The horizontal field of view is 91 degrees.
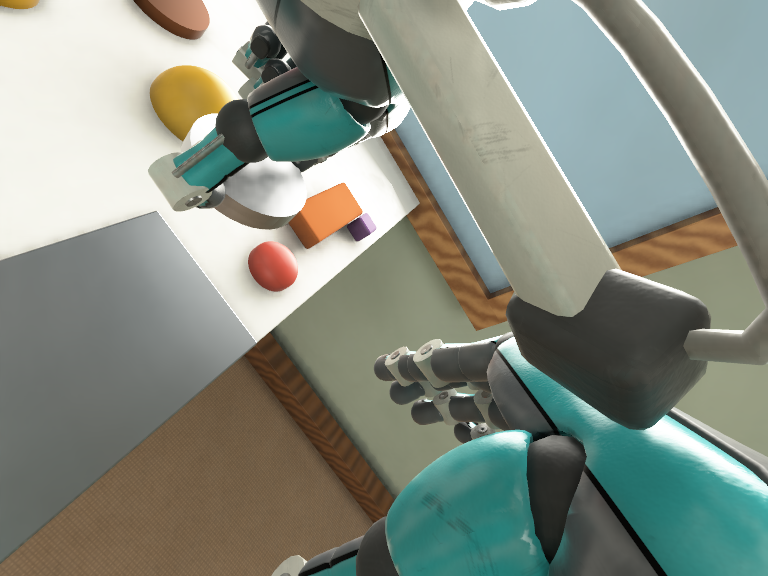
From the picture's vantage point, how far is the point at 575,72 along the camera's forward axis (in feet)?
1.896

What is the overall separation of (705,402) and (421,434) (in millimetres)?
718

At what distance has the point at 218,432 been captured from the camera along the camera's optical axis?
1.036 m

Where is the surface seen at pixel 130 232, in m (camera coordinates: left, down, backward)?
(0.195, -0.043, -0.289)

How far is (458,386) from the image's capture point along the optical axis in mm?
126

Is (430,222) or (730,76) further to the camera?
(430,222)

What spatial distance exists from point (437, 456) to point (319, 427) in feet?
1.273

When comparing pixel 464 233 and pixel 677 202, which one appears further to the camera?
pixel 464 233

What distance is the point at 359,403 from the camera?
4.055 feet

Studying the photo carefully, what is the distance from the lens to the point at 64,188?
0.271 metres

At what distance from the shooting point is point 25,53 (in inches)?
11.16

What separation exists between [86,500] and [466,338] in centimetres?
90.4

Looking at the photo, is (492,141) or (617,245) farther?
(617,245)

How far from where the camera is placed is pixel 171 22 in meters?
0.393

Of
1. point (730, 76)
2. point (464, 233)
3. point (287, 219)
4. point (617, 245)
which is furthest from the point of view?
point (464, 233)

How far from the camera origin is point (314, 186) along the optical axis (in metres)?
0.498

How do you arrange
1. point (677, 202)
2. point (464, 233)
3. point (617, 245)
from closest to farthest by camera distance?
1. point (677, 202)
2. point (617, 245)
3. point (464, 233)

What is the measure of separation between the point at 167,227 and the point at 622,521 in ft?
1.149

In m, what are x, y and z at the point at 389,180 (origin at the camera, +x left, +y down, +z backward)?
(-0.010, -0.192, -0.673)

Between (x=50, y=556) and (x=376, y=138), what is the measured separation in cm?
100.3

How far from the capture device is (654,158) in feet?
1.928

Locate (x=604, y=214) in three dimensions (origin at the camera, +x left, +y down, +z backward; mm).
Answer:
(-380, -127, -649)

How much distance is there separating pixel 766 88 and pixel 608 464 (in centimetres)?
73.1
